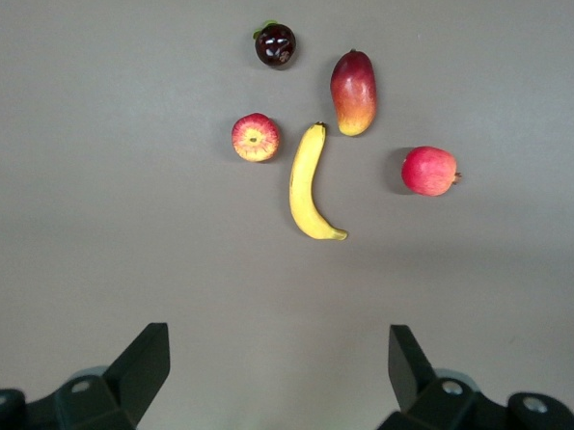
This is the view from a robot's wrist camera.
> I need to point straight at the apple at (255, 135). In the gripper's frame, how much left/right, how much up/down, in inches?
The gripper should go 2in to the left and 5in up.
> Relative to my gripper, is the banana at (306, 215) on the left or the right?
Hmm, right.
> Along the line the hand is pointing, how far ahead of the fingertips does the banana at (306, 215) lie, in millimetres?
I'd say 430mm.
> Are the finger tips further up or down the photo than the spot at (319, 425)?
In the photo, the finger tips appear further up.
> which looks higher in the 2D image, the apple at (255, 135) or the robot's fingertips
In the 2D image, the apple at (255, 135) appears higher than the robot's fingertips.
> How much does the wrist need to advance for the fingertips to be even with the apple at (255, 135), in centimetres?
It's 40cm.
